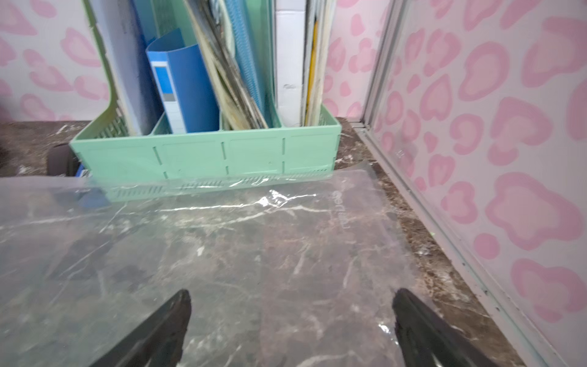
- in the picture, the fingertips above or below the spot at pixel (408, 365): above
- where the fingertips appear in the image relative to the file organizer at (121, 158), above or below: below
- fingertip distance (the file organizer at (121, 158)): 27.2 cm
